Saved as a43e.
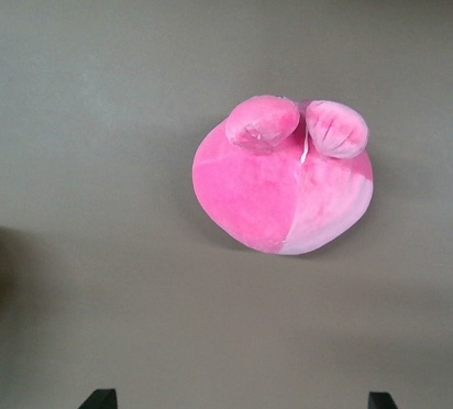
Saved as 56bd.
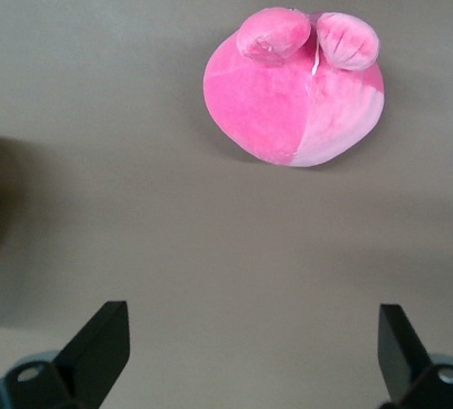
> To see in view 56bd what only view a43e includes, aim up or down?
up
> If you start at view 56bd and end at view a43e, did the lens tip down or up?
up
